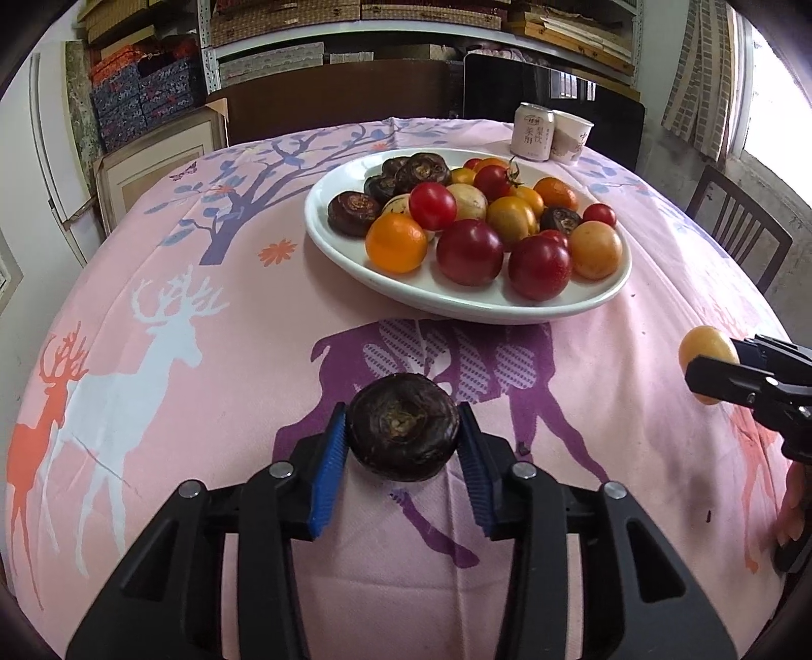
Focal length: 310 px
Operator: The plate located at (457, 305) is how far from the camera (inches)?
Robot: 5.5 inches
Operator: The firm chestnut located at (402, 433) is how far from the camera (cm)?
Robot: 10.4 centimetres
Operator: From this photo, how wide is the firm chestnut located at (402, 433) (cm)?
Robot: 4.0 centimetres
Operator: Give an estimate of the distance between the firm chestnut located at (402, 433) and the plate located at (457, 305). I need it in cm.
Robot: 6.4 centimetres
